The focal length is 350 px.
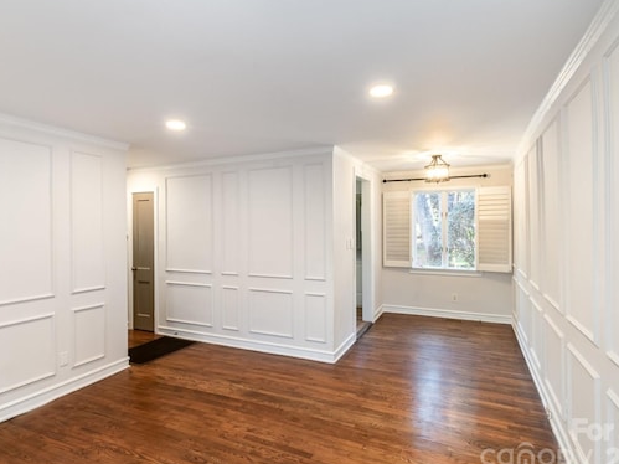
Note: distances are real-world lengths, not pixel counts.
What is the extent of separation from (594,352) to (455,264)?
4208 mm

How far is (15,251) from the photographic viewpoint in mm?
2905

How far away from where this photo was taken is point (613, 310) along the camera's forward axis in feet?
5.23

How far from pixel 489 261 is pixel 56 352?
5636mm

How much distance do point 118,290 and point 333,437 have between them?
270cm

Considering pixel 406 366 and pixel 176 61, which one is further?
pixel 406 366

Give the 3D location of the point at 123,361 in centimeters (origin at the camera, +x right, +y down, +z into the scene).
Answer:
(-204, 141, 386)

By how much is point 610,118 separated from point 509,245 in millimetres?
4205

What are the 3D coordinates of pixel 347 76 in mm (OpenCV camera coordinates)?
(233, -954, 2159)

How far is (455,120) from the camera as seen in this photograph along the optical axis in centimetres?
313

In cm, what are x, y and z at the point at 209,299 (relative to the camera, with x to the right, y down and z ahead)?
(-136, 91, 477)

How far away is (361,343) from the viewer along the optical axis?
15.5ft

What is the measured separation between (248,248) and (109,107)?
2.29m

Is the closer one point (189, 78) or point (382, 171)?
point (189, 78)

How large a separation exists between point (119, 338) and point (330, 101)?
3304 mm

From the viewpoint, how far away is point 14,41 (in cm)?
172

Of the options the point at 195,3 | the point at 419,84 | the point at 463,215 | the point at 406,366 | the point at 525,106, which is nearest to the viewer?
the point at 195,3

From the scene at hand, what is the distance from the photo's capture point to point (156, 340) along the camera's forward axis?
484 centimetres

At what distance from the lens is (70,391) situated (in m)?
3.27

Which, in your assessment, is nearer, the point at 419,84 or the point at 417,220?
the point at 419,84

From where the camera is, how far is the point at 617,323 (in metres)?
1.55

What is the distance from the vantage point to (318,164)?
13.5 ft

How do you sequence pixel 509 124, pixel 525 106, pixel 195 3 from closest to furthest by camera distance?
1. pixel 195 3
2. pixel 525 106
3. pixel 509 124
